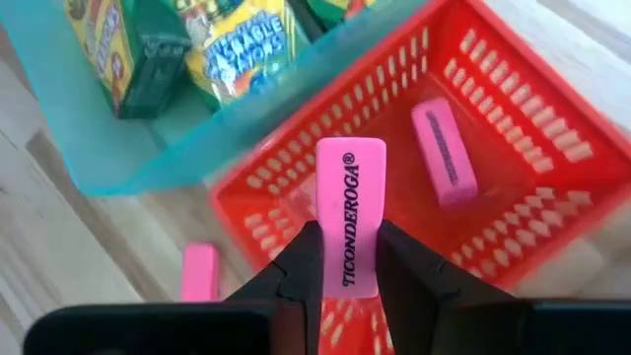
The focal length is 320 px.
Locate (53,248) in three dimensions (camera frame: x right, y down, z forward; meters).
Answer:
(-0.204, 0.053, 0.240)

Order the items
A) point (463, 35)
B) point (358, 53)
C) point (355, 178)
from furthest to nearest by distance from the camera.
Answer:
point (358, 53), point (463, 35), point (355, 178)

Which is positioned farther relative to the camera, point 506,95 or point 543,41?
point 543,41

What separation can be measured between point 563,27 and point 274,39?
0.544 feet

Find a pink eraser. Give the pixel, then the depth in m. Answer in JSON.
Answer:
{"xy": [350, 211], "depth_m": 0.095}

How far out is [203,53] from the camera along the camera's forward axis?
0.187 meters

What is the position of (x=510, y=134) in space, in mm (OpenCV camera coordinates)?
(99, -23, 166)

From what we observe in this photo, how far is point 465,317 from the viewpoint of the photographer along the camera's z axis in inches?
1.95

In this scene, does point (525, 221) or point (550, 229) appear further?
point (525, 221)

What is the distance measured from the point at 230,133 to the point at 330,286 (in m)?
0.106

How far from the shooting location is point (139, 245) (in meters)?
0.225

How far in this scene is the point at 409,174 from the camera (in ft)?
0.612

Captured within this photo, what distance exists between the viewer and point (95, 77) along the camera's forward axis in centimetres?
21.1

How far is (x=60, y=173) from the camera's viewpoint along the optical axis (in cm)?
24.4

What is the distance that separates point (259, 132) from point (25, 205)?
0.684 feet

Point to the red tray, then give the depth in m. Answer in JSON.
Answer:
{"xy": [513, 148], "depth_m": 0.171}

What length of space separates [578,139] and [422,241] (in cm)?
8.8

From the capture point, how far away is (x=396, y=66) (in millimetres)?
158

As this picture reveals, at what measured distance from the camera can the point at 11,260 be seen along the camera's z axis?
0.808 ft
